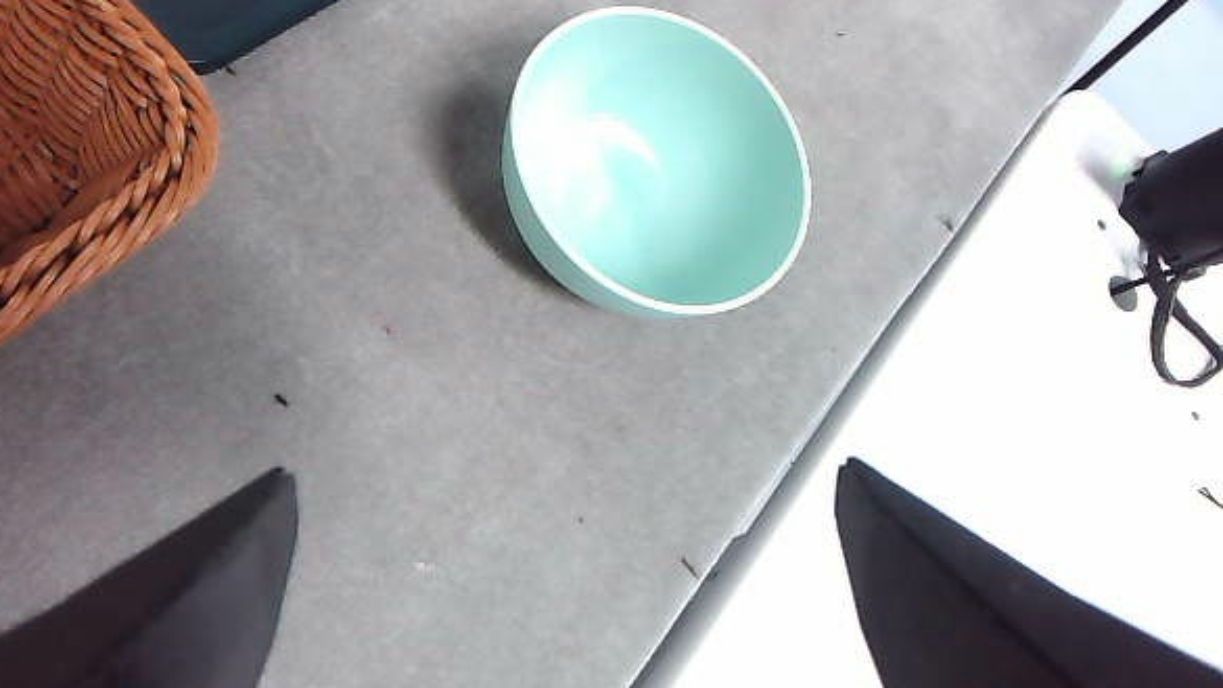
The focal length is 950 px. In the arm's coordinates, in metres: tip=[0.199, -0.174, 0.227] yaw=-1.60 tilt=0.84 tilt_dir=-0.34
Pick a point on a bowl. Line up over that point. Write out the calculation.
Bowl: pixel (657, 159)
Going straight down, the gripper lands at: (364, 614)
Gap right in the image ≈ 0.105 m
Gap up in the image ≈ 0.181 m
Image right, in the arm's axes = (cos(yaw), sin(yaw)) = (cos(-1.60), sin(-1.60)) = (-0.029, -1.000)
Image up, in the arm's axes = (-sin(yaw), cos(yaw)) = (1.000, -0.029)
Move = gap right · image right + gap up · image up = 0.105 · (-0.029, -1.000) + 0.181 · (1.000, -0.029) = (0.178, -0.110) m
Target = tip + move = (0.199, -0.174) + (0.178, -0.110) = (0.377, -0.284) m
Length of the move = √(0.178² + (-0.110)²) = 0.209 m
Already lined up (within 0.02 m)? 0.209 ≥ 0.02, so no
